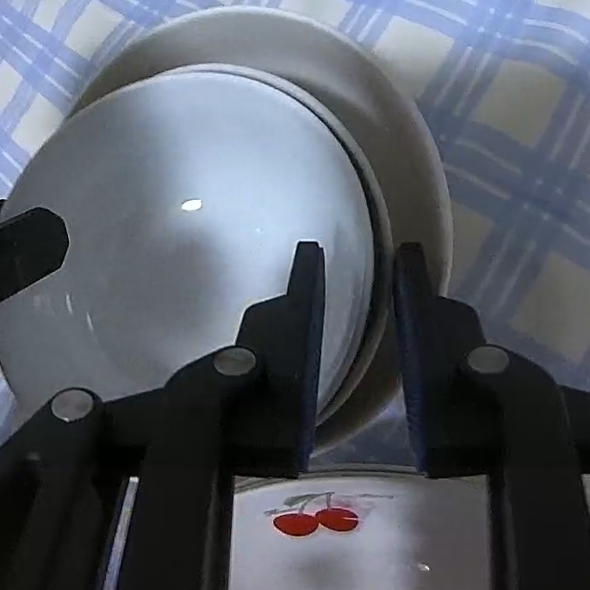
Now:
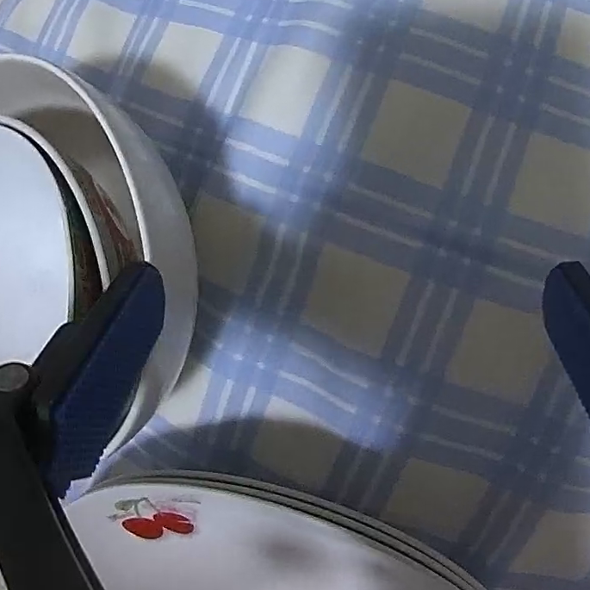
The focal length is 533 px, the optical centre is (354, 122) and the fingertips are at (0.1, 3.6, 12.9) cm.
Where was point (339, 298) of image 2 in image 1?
[550, 306]
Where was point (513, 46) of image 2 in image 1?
out of view
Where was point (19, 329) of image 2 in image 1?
[217, 298]
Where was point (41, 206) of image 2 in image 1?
[284, 167]
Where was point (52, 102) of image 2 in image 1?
[301, 68]
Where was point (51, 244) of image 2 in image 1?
[285, 208]
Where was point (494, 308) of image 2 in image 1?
out of view
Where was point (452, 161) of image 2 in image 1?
out of view
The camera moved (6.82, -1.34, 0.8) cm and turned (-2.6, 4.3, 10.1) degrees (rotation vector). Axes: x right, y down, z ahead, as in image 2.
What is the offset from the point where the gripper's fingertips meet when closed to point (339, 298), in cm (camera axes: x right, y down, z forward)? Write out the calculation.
Same point in image 1: (550, 306)
Lens distortion: too large to triangulate
Estimated depth ≈ 16.2 cm
Right of the camera ≈ -0.5 cm
Down from the camera ≈ 5.6 cm
Offset = (right, down, depth) - fingertips = (-0.5, 5.6, 16.2) - (0.1, 3.6, 12.9) = (-0.6, 2.0, 3.3) cm
Is that point where the fingertips would close? no
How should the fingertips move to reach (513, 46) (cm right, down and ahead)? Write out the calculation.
Same point in image 1: out of view, so can't triangulate
Estimated depth ≈ 18.0 cm
Right of the camera ≈ 5.6 cm
Down from the camera ≈ -2.7 cm
Offset = (right, down, depth) - fingertips = (5.6, -2.7, 18.0) - (0.1, 3.6, 12.9) = (5.5, -6.3, 5.1) cm
Is that point where the fingertips would close? no
